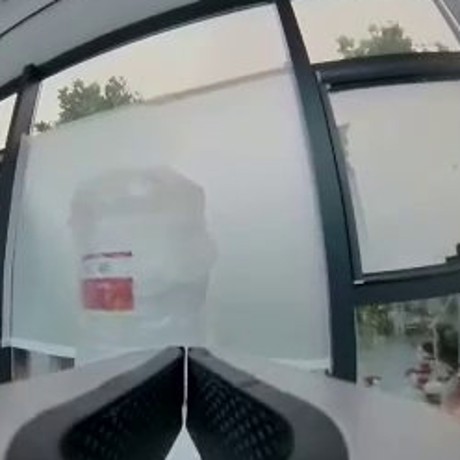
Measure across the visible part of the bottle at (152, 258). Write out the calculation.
Real size ≈ 26.0 cm
Endpoints: (77, 264), (214, 254)
Apparent size = √((214 - 77)² + (264 - 254)²) = 137 px
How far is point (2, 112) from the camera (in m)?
1.869
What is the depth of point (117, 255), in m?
0.465
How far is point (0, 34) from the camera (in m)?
1.437
